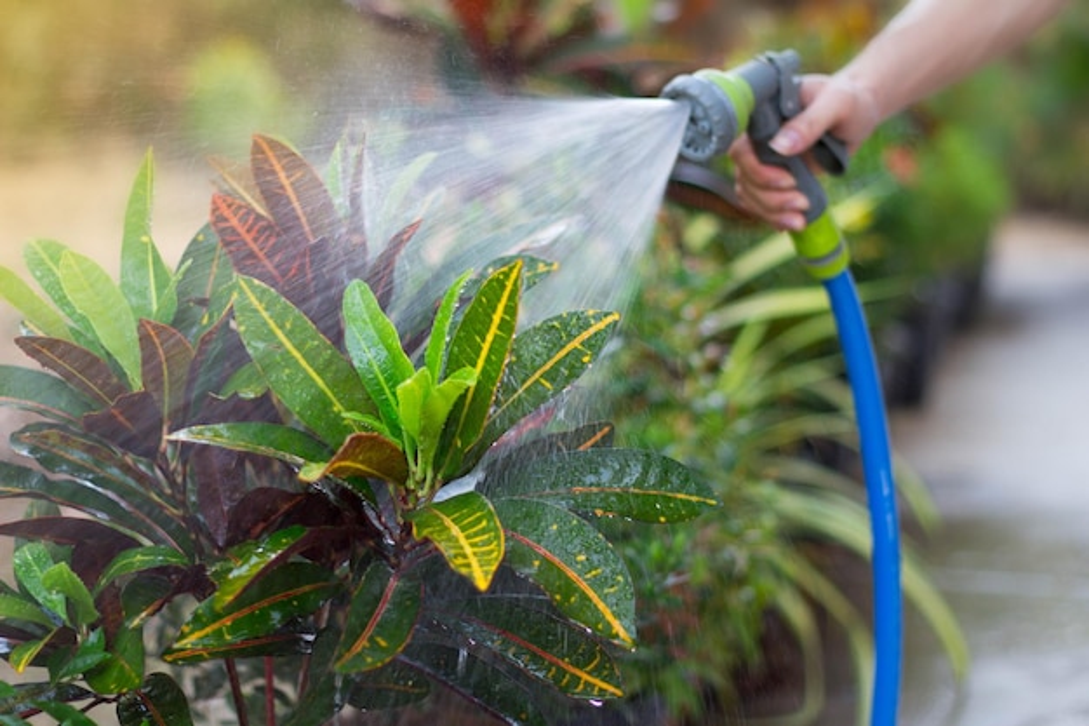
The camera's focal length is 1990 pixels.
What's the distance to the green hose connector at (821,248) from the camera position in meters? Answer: 1.63
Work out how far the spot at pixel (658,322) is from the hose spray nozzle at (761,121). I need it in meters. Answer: 0.58
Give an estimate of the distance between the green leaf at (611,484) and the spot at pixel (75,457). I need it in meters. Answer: 0.35
